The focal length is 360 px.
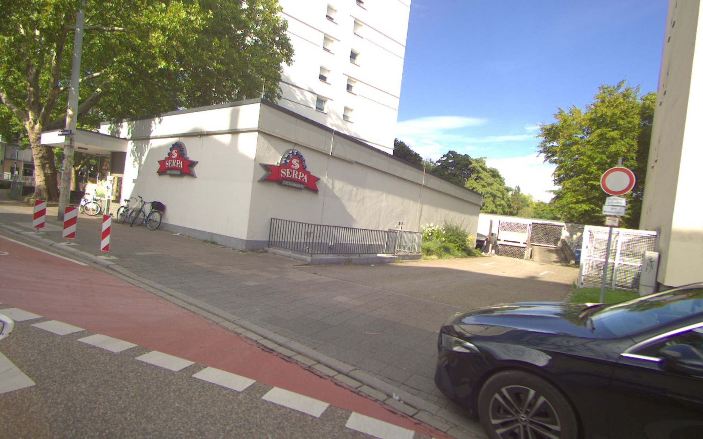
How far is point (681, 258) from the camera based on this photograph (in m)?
9.13

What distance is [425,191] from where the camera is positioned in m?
20.4

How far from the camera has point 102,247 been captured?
7.85m

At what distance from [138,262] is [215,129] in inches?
224

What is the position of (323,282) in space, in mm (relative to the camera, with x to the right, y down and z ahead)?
(-645, 1124, 7999)

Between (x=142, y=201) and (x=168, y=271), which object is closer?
(x=168, y=271)

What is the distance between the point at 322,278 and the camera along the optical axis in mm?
8387

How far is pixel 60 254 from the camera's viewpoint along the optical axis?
26.4 ft

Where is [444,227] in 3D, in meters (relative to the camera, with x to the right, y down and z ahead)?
(5.88, -0.13, 23.20)

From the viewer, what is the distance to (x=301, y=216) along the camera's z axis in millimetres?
12655

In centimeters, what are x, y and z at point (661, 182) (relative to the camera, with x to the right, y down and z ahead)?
(1112, -165, 1303)

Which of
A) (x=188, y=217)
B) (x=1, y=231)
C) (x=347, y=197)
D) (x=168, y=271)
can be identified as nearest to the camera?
(x=168, y=271)

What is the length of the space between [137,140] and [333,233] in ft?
31.1

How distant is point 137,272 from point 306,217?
6.42 m

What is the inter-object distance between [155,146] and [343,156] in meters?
7.67

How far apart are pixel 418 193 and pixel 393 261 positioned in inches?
264

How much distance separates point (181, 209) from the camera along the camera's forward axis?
13.3 m

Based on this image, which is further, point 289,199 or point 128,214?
point 128,214

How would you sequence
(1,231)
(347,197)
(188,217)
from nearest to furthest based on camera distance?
(1,231)
(188,217)
(347,197)

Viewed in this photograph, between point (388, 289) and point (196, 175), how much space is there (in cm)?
848

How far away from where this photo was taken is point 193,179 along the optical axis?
12.8m

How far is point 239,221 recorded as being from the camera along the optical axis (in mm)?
11207

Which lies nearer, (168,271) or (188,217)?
(168,271)
